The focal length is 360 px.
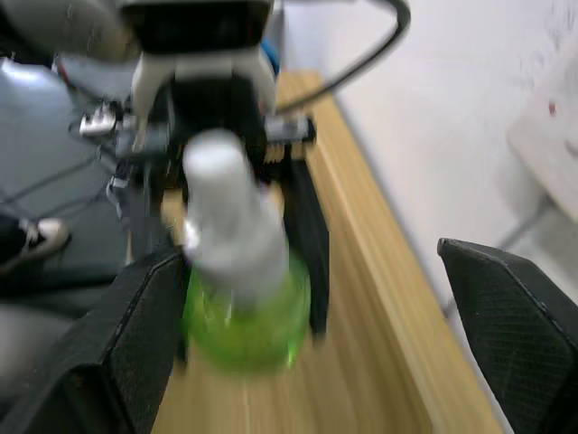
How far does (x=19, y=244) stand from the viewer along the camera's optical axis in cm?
88.4

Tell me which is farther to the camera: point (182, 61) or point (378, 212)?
point (378, 212)

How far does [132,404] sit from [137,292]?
0.066 feet

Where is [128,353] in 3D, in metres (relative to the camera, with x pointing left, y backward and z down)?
(0.029, -0.063, 0.024)

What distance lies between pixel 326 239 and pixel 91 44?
0.216 m

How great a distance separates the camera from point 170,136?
0.430 feet

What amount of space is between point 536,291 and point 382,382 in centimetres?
26.8

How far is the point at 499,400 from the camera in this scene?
0.246 feet

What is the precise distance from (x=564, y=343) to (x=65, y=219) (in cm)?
117.6

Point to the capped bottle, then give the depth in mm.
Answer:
[242,297], 103 mm

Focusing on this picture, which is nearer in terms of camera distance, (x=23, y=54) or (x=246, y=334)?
(x=246, y=334)

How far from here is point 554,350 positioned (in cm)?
6.2

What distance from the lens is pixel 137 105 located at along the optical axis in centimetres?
14.9

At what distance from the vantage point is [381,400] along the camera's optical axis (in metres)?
0.292

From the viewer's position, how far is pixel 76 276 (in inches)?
31.91

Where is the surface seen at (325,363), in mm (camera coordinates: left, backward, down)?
(-32, -307, 127)

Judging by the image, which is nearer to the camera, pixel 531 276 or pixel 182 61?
pixel 531 276

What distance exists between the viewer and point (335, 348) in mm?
316
